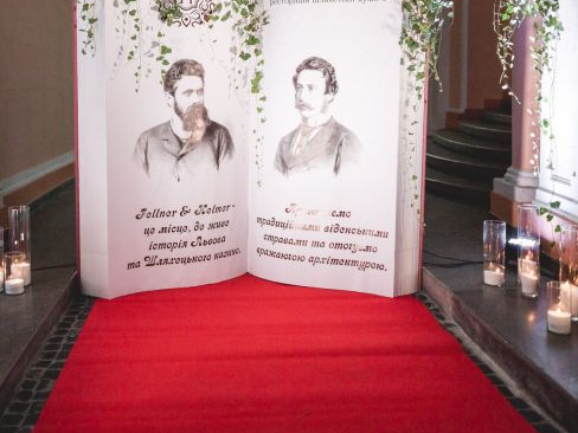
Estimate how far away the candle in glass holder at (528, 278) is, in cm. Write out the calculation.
Edges: (528, 258), (528, 297)
Real size ≈ 22.2 cm
Size in pixels = 297 − 258 = 39 px
Focal length ≈ 640 px
Depth = focal length × real size ÷ size in pixels = 640 × 22.2 ÷ 39 = 364.3 cm
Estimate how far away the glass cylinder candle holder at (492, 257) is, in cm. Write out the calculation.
Edges: (494, 219), (494, 286)
Real size ≈ 40.2 cm
Size in pixels = 286 − 219 = 67 px
Depth = focal length × real size ÷ size in pixels = 640 × 40.2 ÷ 67 = 384.0 cm
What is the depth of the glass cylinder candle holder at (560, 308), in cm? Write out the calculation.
Edges: (558, 282), (558, 334)
Real size ≈ 25.8 cm
Size in pixels = 334 − 282 = 52 px
Depth = focal length × real size ÷ size in pixels = 640 × 25.8 ÷ 52 = 317.5 cm
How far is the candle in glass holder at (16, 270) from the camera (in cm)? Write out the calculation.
Edges: (17, 251), (16, 294)
Real size ≈ 25.5 cm
Size in pixels = √((17 − 16)² + (294 − 251)²) = 43 px
Depth = focal length × real size ÷ size in pixels = 640 × 25.5 ÷ 43 = 379.5 cm
